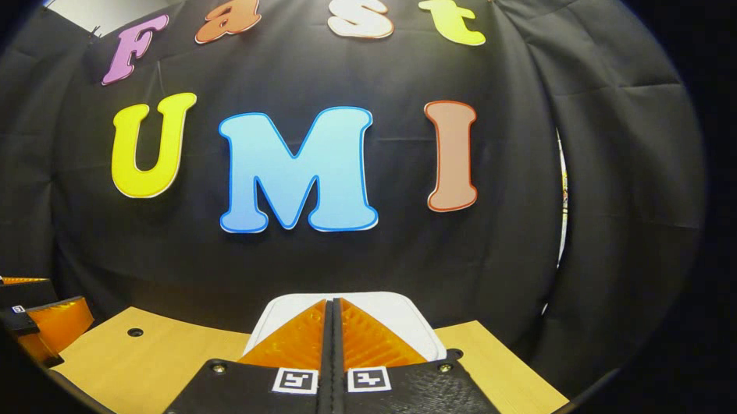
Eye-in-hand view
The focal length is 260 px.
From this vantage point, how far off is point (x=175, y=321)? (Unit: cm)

~51.5 centimetres.

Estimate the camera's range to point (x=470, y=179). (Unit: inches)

~22.4 inches.

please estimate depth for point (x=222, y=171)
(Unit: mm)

~478 millimetres.

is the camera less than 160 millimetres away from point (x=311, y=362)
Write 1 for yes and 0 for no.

1

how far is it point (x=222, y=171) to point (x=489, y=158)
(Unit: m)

~0.642 metres.

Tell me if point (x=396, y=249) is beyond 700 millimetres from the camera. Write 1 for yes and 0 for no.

0

